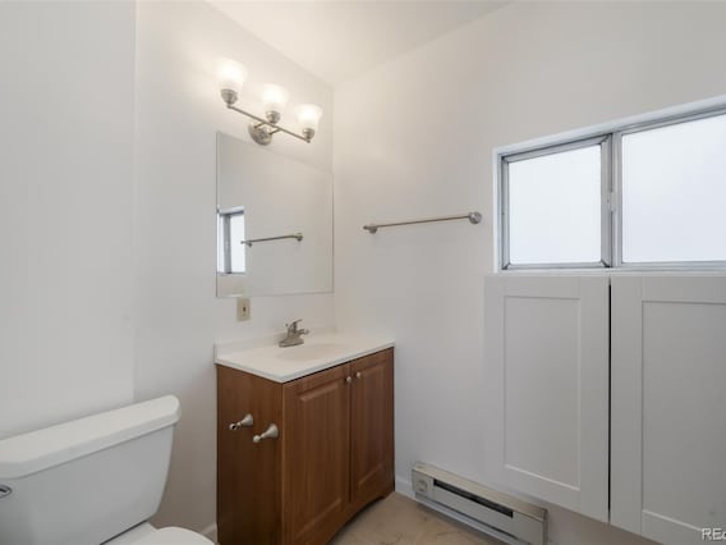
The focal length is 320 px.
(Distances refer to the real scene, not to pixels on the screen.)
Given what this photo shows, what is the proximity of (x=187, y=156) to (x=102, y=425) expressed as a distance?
1.06m

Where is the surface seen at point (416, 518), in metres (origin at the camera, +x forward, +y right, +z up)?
(1.60, 0.27, -1.24)

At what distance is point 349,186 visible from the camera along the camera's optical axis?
6.74 ft

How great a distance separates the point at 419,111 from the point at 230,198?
1.10 meters

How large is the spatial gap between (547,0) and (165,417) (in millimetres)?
2254

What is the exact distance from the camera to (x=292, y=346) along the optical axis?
174 cm

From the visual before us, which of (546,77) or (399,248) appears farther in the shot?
(399,248)

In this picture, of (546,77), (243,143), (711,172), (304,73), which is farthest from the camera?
(304,73)

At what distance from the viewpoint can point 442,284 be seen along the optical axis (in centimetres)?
165

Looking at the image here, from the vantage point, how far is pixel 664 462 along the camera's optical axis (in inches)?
36.4

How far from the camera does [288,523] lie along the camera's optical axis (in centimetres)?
125

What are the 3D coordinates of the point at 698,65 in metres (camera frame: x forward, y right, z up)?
(1.07, 1.18, 0.72)

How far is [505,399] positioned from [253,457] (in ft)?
3.43

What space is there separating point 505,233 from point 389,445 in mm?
1323

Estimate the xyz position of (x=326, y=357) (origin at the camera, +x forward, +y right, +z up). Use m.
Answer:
(1.51, -0.17, -0.40)

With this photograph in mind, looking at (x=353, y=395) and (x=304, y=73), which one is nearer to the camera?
(x=353, y=395)

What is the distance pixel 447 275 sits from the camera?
5.35 feet

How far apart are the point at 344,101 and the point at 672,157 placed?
1.73 m

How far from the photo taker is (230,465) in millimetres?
1444

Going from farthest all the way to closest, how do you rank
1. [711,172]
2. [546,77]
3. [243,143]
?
[243,143], [546,77], [711,172]

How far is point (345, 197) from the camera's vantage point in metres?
2.07

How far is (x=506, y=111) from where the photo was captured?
1.48 meters
